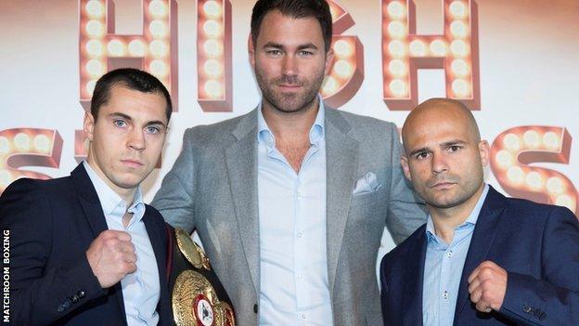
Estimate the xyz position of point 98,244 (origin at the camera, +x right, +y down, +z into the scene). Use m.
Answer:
(-0.56, 0.24, 2.41)

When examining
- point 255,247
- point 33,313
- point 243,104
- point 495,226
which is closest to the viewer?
point 33,313

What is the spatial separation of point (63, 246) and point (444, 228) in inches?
53.7

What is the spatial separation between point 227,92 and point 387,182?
0.97 metres

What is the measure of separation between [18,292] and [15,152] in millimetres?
1771

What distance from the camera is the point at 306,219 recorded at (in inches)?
137

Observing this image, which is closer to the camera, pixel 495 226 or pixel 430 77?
pixel 495 226

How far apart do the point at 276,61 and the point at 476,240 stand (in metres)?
1.18

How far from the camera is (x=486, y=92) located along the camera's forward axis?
4.09 metres

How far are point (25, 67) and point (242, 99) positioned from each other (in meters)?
1.08

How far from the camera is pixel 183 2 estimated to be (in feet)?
13.5

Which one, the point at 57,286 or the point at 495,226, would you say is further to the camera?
the point at 495,226

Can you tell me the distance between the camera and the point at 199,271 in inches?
121

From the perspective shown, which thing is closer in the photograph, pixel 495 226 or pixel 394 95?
pixel 495 226

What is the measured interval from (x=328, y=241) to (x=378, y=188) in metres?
0.35

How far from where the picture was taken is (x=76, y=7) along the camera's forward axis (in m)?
4.09

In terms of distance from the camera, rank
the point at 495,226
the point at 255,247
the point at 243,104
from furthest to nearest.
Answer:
the point at 243,104, the point at 255,247, the point at 495,226

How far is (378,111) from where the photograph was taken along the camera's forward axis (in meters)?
4.09

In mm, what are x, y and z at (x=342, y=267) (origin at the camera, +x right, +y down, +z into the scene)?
(224, 440, 3428)

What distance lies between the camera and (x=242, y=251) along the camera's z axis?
3436mm

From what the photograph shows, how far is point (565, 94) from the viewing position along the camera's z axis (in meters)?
4.12

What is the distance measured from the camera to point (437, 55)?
4102mm

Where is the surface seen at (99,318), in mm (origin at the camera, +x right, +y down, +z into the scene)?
(-600, 490, 2584)
